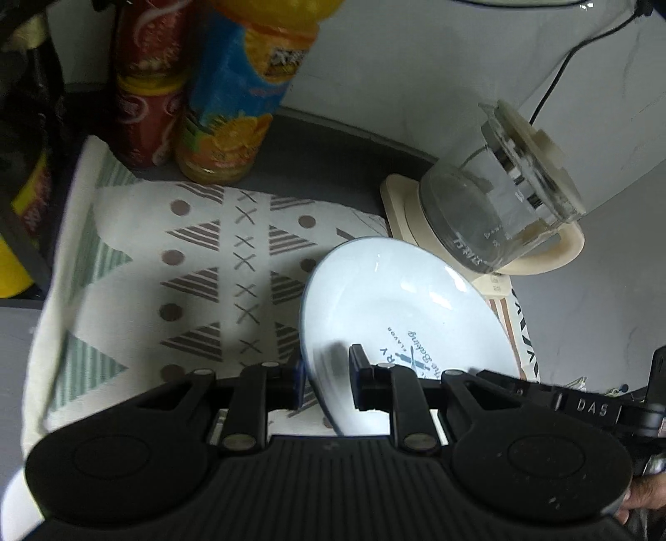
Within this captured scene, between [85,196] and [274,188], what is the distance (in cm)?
18.3

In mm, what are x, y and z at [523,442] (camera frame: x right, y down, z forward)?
(44, 37, 52)

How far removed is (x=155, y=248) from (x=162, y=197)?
0.049m

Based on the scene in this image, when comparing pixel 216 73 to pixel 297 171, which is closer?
pixel 216 73

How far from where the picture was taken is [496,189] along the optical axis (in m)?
0.249

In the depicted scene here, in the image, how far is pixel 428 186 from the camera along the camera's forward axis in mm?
319

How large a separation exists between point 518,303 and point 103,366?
0.559 metres

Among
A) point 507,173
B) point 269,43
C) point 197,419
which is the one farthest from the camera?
point 507,173

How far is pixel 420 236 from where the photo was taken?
33.0 centimetres

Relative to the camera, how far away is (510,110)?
0.234 m

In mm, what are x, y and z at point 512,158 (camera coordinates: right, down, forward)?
(163, -107, 228)

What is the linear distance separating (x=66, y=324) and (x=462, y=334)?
0.917 feet

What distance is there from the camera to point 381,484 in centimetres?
4.8

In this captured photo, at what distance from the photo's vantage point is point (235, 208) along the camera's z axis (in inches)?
10.58

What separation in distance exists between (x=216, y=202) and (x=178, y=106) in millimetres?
95

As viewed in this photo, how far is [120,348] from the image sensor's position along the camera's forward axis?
179 millimetres

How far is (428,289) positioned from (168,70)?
0.844 feet

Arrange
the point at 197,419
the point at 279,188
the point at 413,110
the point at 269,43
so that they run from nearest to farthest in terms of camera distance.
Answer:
the point at 197,419
the point at 269,43
the point at 279,188
the point at 413,110

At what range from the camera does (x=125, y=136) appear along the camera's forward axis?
203mm

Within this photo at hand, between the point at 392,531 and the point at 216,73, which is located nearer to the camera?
the point at 392,531

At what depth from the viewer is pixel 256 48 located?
0.152m

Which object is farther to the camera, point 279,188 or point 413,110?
point 413,110

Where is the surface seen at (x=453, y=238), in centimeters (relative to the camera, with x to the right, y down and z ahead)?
(12.8, -4.0, 30.1)
